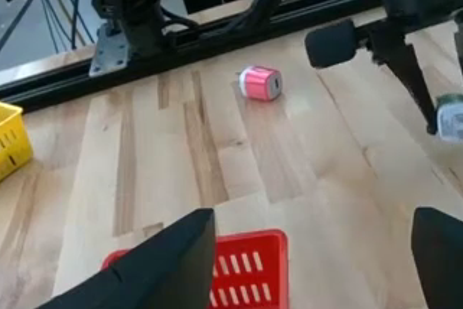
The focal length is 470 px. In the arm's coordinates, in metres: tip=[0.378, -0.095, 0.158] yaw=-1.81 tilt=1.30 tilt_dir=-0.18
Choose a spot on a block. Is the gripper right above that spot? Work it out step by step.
Block: pixel (456, 119)
Going straight down, the gripper lands: below the picture
Gap right in the picture ≈ 0.095 m
Gap up in the picture ≈ 0.204 m
Picture right, in the arm's axes = (cos(yaw), sin(yaw)) = (cos(-1.81), sin(-1.81)) = (-0.237, -0.972)
Picture up, in the arm's axes = (-sin(yaw), cos(yaw)) = (0.972, -0.237)
Move = gap right · picture right + gap up · picture up = 0.095 · (-0.237, -0.972) + 0.204 · (0.972, -0.237) = (0.176, -0.141) m
Target = tip + move = (0.378, -0.095) + (0.176, -0.141) = (0.554, -0.236) m
Distance to move = √(0.176² + (-0.141)²) = 0.226 m
Lined up (within 0.02 m)? 0.226 ≥ 0.02, so no
